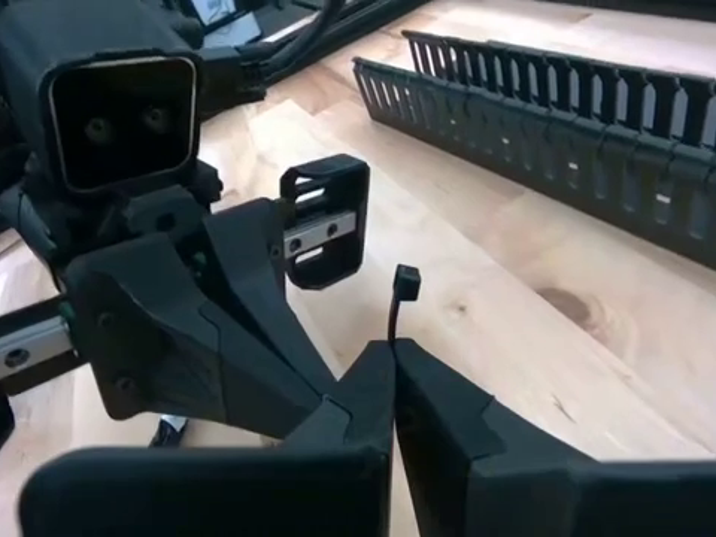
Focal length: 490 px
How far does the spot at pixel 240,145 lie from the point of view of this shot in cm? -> 42.4 centimetres
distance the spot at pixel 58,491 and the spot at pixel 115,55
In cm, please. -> 12.7 centimetres
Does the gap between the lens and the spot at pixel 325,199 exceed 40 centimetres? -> No
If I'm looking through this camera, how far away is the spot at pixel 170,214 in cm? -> 15.6 centimetres
